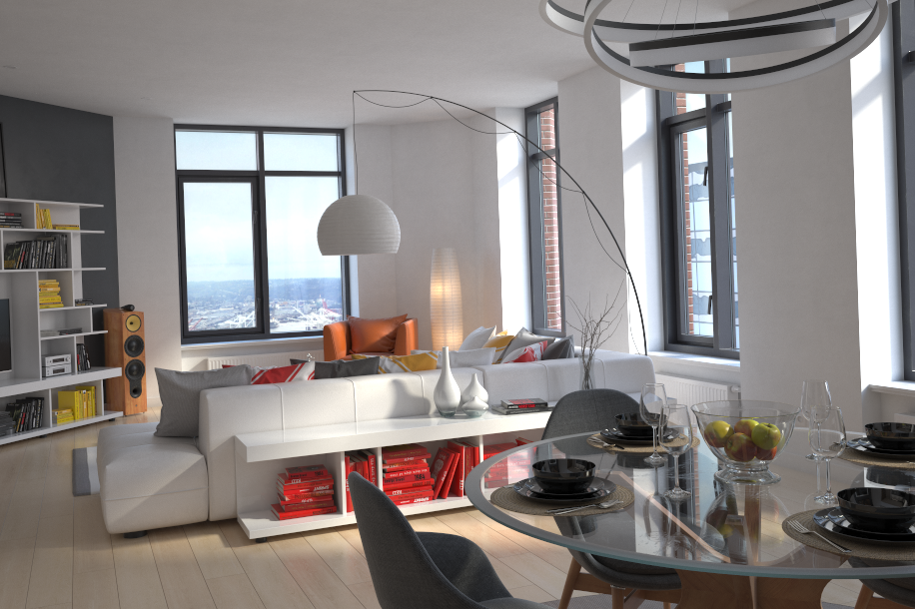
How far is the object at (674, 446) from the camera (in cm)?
220.1
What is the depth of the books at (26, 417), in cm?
760.2
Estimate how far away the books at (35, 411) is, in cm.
769.3
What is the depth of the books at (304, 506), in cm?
472.5
